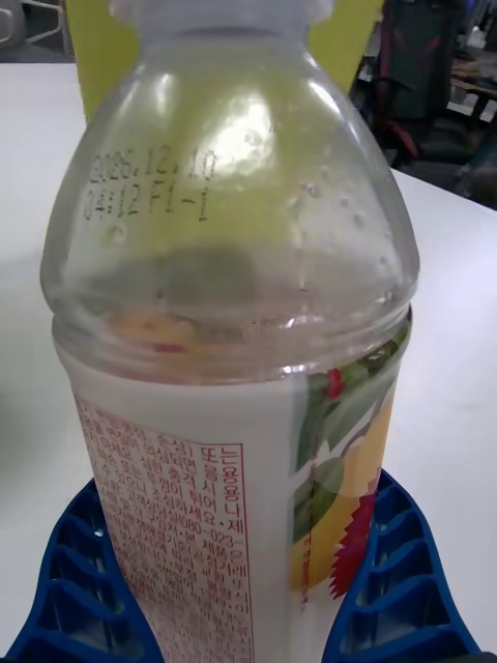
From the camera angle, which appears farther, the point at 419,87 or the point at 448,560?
the point at 419,87

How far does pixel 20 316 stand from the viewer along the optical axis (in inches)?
11.40

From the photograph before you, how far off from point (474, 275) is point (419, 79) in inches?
64.50

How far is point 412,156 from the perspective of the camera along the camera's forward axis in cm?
175.7

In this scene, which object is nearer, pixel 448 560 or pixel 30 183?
pixel 448 560

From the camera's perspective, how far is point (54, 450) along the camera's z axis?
0.725 ft

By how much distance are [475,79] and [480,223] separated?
169.8 cm

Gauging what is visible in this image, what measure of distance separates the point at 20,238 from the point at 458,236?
50.1 centimetres

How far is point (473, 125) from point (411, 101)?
0.380 metres

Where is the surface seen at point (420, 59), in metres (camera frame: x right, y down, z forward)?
(0.703, -1.108, 1.629)

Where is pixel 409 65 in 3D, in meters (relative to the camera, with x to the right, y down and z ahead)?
(0.664, -1.095, 1.647)

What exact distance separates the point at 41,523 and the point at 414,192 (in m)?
0.630

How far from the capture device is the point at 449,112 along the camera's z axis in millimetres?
1881

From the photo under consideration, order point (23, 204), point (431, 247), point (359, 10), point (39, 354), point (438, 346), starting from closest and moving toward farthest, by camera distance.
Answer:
point (359, 10) < point (39, 354) < point (438, 346) < point (23, 204) < point (431, 247)

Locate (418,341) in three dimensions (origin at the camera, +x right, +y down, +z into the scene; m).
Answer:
(0.147, 0.007, 0.347)

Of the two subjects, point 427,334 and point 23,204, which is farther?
point 23,204

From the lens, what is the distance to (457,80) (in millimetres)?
1799

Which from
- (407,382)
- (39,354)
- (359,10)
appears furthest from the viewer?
(407,382)

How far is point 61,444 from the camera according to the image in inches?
8.80

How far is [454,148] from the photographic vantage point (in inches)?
69.25

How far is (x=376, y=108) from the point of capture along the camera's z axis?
5.870 ft

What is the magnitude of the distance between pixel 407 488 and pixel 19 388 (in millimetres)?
241

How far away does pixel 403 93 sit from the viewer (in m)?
1.720
